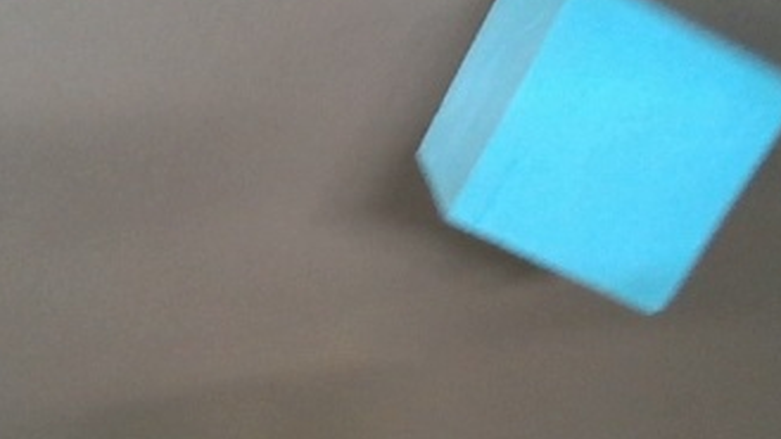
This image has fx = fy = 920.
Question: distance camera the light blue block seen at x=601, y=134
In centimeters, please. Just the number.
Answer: 19.9

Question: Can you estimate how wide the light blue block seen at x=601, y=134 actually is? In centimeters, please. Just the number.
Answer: 7.4

